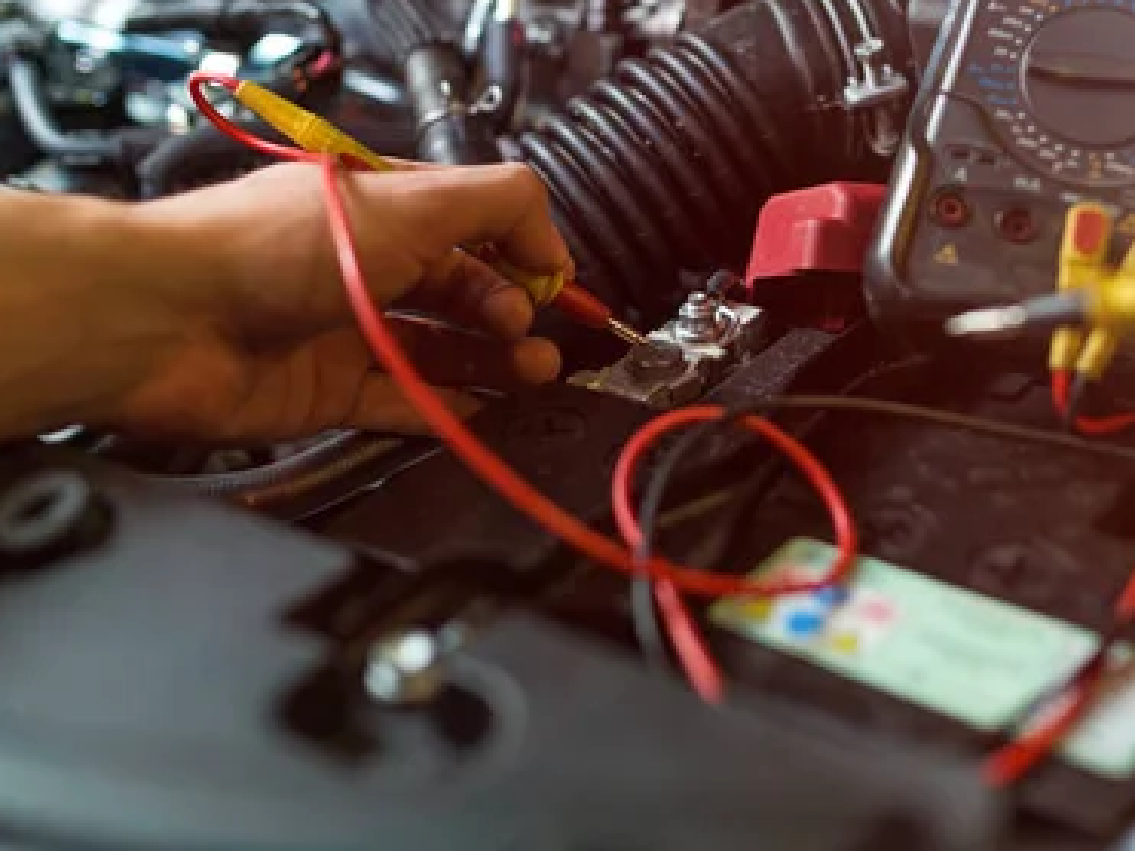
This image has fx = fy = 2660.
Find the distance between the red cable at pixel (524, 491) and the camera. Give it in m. Around 0.682 meters
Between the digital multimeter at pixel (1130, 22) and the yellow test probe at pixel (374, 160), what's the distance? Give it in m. Around 0.230 meters
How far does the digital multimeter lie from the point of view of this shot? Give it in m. Around 0.793 meters
